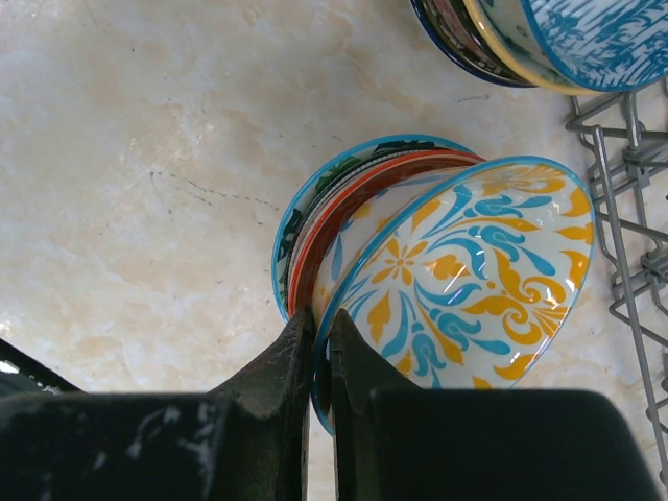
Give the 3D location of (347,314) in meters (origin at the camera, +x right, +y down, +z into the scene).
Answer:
(0.004, 0.019, 0.126)

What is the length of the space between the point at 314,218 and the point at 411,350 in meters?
0.07

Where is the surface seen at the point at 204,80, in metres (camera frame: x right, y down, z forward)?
(-0.064, -0.085, 0.200)

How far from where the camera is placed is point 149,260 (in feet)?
0.74

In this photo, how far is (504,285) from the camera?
0.18m

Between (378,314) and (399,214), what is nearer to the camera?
(399,214)

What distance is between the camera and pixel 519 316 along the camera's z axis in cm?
17.6

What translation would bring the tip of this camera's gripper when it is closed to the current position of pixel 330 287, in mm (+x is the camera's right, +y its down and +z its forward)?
(3, -10, -24)

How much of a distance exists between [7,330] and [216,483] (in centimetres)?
25.7

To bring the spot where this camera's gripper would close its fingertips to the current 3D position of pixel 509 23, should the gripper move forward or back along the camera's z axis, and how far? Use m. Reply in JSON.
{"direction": "back", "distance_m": 0.034}

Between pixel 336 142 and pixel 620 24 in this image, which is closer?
pixel 620 24

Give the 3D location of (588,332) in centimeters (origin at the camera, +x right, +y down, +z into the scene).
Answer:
(19.2, 5.9, 30.6)

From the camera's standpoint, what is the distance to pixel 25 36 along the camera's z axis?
0.593ft

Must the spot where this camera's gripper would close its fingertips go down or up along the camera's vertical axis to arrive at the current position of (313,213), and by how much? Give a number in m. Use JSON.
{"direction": "up", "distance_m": 0.036}

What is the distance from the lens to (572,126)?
0.24 meters

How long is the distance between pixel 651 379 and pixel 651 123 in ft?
0.71

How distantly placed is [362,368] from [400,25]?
0.19m

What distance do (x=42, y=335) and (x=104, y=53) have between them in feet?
0.51

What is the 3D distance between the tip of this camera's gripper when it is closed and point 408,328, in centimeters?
4.3

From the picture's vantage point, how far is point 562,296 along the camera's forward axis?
17.2 cm

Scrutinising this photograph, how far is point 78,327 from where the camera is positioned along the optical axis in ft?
0.75

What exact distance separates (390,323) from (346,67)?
0.436ft

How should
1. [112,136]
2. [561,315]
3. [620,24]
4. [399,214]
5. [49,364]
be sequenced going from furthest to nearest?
[49,364]
[112,136]
[561,315]
[620,24]
[399,214]

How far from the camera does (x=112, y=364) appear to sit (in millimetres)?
241

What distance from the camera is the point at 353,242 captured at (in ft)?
0.43

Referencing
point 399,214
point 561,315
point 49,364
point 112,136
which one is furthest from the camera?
point 49,364

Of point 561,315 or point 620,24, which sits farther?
point 561,315
